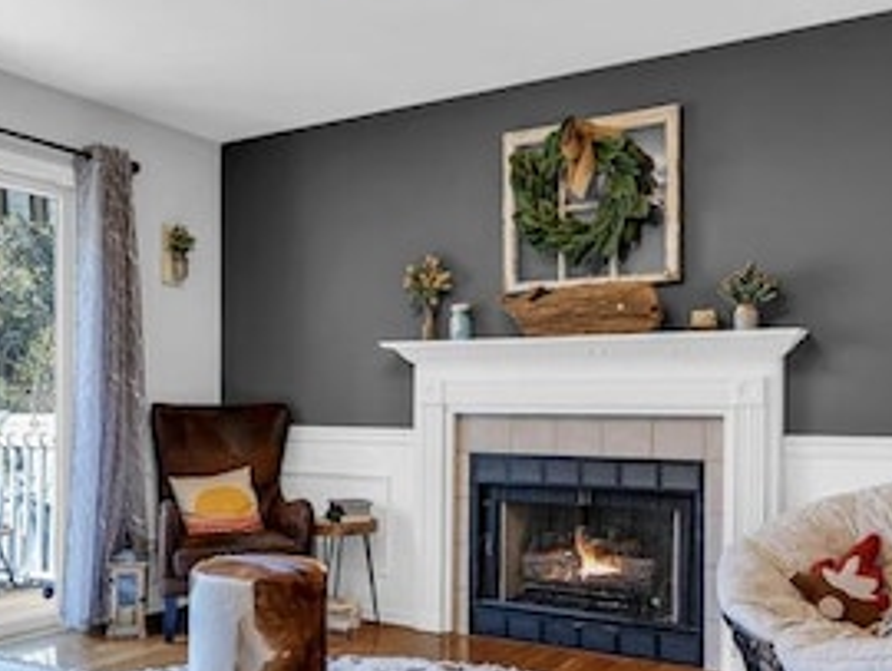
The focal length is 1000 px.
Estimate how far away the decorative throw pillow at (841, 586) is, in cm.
322.3
